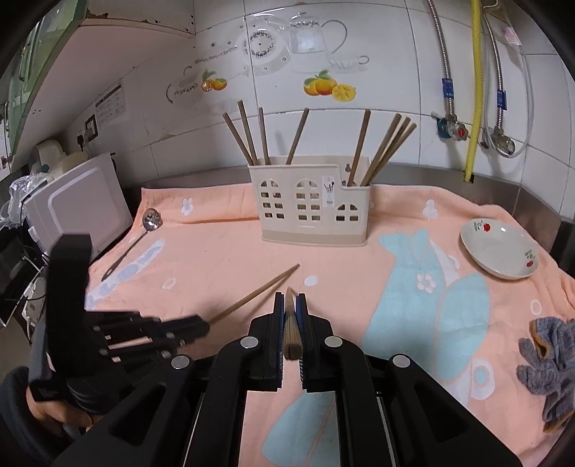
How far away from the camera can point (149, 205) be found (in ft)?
1.74

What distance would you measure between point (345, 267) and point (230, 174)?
316 mm

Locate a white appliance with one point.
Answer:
(79, 204)

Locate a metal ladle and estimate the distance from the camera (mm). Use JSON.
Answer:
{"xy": [151, 219], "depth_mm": 515}

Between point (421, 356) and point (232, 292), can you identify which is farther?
point (232, 292)

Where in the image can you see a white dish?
(499, 247)

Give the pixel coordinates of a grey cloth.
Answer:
(550,363)

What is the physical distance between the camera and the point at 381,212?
0.42 m

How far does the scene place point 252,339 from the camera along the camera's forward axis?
76 millimetres

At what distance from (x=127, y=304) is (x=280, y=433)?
313 mm

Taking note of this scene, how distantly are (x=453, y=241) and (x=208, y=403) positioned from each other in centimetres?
45.0

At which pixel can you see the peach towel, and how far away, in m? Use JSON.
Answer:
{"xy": [223, 259], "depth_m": 0.377}

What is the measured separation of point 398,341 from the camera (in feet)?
0.69

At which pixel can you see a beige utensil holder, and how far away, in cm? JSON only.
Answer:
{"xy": [314, 206], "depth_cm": 34.4}

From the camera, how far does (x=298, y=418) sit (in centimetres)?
15.7

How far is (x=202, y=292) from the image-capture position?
1.020 ft

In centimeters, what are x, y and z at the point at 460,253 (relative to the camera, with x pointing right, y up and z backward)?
(31.3, -1.7, -30.9)

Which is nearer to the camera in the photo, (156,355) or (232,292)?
(156,355)

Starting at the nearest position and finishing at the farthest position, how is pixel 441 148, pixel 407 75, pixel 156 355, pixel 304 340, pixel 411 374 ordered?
pixel 411 374, pixel 304 340, pixel 156 355, pixel 407 75, pixel 441 148

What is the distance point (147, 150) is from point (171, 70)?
0.778ft

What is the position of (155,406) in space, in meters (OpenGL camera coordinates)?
(-0.039, -0.048, -0.044)

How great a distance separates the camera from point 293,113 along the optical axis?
384 mm

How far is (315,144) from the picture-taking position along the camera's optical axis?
41.4 cm
